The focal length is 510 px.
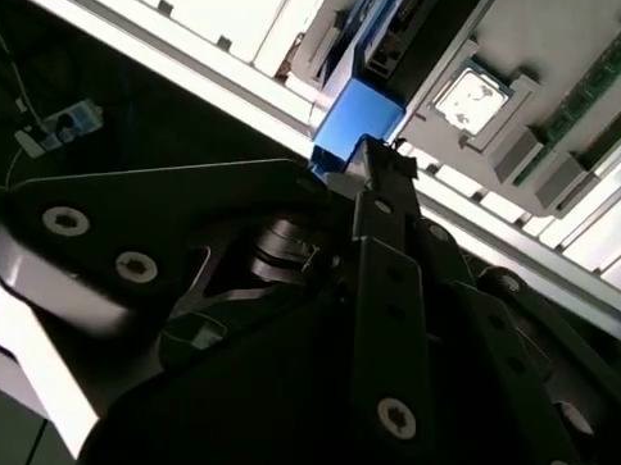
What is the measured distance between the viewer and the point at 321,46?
0.947 ft

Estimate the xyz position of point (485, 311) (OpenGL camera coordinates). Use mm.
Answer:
(33, -15, -96)

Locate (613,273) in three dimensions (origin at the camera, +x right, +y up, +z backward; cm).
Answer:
(23.2, -3.2, -37.8)

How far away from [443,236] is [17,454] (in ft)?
5.597

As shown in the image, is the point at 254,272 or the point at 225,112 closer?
the point at 254,272

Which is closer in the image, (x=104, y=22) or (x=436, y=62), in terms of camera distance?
(x=436, y=62)

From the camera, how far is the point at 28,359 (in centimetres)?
7.6

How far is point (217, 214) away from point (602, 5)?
0.918ft

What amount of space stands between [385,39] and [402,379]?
0.114m

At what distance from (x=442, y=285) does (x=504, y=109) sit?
229mm

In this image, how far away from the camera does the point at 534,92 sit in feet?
0.954

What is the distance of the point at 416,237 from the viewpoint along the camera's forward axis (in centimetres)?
12.4

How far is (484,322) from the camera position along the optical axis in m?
0.092

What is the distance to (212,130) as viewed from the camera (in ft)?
4.010

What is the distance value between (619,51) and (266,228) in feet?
0.860

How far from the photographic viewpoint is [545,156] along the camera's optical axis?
11.68 inches

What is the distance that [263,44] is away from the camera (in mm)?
307

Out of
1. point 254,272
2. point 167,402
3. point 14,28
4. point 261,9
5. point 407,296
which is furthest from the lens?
point 14,28

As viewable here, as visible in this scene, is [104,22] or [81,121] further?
[81,121]

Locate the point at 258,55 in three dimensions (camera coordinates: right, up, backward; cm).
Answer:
(-3.2, 11.0, -31.1)

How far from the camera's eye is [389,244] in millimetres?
110

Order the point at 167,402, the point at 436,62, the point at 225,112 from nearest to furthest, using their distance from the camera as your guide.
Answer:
the point at 167,402 → the point at 436,62 → the point at 225,112

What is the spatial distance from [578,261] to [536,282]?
1.33 inches
